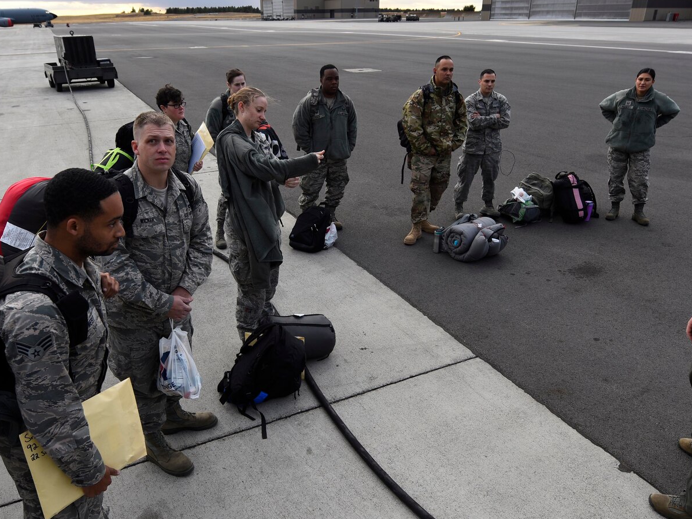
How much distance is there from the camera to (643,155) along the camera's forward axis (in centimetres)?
728

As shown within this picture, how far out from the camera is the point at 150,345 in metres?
3.35

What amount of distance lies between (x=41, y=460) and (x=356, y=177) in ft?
25.4

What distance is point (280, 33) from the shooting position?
47891mm

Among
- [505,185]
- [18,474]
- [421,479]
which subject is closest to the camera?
[18,474]

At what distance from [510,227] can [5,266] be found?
6395mm

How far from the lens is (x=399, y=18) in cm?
7456

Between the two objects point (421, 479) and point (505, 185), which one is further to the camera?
point (505, 185)

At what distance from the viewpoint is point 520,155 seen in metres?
10.5

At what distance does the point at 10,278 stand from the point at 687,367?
15.4 ft

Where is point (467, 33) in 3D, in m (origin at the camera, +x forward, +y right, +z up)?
(42.47, 8.78, 16.59)

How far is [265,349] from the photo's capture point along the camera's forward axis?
13.1ft

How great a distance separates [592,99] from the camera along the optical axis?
50.6 ft

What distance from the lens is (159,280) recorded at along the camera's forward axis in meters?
3.27

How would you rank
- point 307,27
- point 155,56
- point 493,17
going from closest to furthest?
point 155,56, point 307,27, point 493,17

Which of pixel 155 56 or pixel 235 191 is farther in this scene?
pixel 155 56

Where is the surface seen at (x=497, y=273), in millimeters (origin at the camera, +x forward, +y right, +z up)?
(6201, 1578, -146)

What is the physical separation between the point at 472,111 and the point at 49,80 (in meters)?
17.8

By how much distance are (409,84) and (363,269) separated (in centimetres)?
1305

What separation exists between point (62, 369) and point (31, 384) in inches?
4.2

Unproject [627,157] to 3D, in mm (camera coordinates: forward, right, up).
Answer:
(7396, 3453, 1269)

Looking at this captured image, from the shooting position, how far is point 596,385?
4.40 metres

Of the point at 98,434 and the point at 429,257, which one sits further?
the point at 429,257
